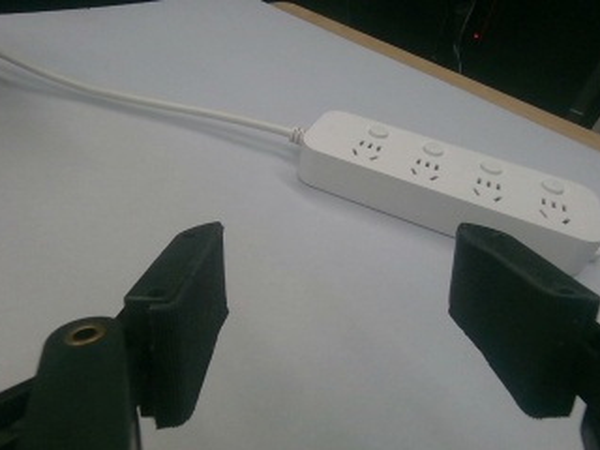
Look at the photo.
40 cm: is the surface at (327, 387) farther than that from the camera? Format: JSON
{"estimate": false}

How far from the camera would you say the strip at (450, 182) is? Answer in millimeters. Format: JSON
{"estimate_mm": 263}

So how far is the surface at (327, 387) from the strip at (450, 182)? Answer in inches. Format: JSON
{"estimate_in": 6.0}

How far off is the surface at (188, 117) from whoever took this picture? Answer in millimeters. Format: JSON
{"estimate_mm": 345}

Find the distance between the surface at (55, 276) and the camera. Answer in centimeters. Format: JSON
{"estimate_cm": 20.8}

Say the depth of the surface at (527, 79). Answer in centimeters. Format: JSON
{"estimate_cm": 162.0}

